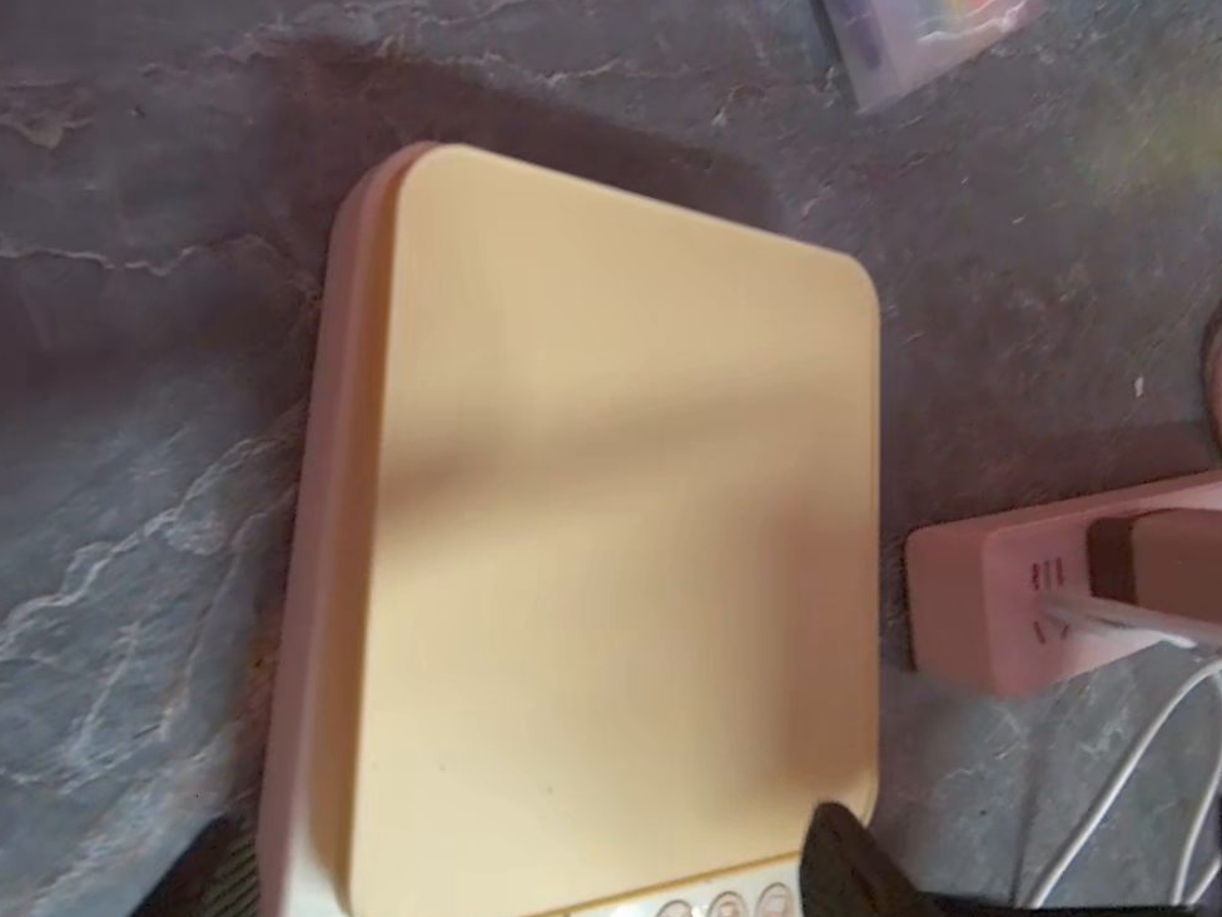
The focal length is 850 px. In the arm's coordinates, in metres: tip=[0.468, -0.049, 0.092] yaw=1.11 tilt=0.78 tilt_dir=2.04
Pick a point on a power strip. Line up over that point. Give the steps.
Power strip: pixel (992, 564)
Spot straight below the gripper: (386, 751)
Gap right in the image ≈ 0.183 m
Gap up in the image ≈ 0.018 m
Image right, in the arm's axes = (cos(yaw), sin(yaw)) = (cos(1.11), sin(1.11)) = (0.445, 0.896)
Image up, in the arm's axes = (-sin(yaw), cos(yaw)) = (-0.896, 0.445)
Move = gap right × image right + gap up × image up = 0.183 × (0.445, 0.896) + 0.018 × (-0.896, 0.445) = (0.065, 0.172) m
Goal = tip + move = (0.468, -0.049) + (0.065, 0.172) = (0.533, 0.123) m
Length of the move = √(0.065² + 0.172²) = 0.184 m
Already lined up (within 0.02 m)? 0.184 ≥ 0.02, so no
